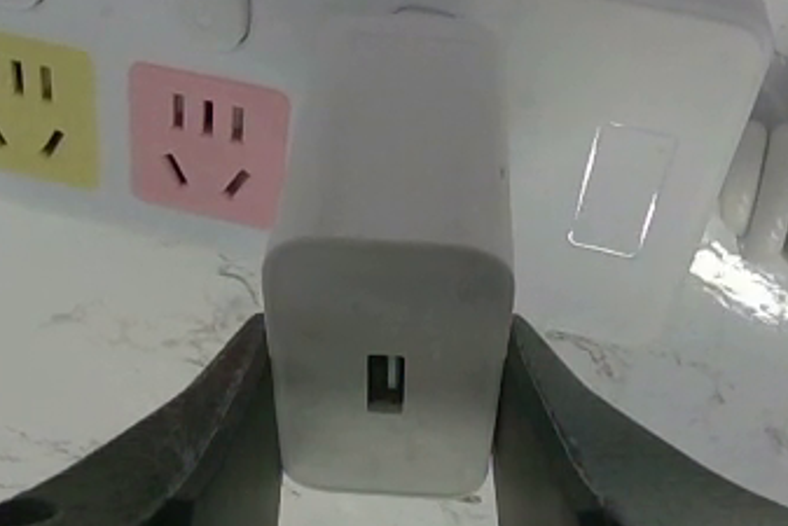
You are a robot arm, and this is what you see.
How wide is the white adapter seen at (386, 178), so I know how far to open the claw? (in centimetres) 3.0 cm
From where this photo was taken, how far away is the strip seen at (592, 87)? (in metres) 0.168 m
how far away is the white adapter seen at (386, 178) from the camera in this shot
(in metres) 0.119 m
